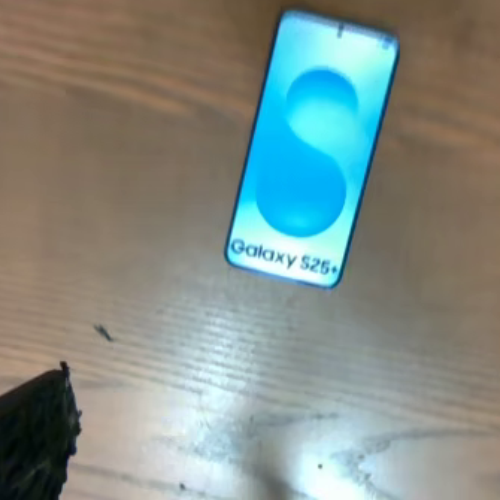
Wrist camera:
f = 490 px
For the TCP to reach the phone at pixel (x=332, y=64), what translation is needed in the TCP frame? [inches] Reply in plain English. To bring the fingertips to the phone, the gripper must move 0.6 inches to the right, 1.4 inches up and 9.1 inches forward.
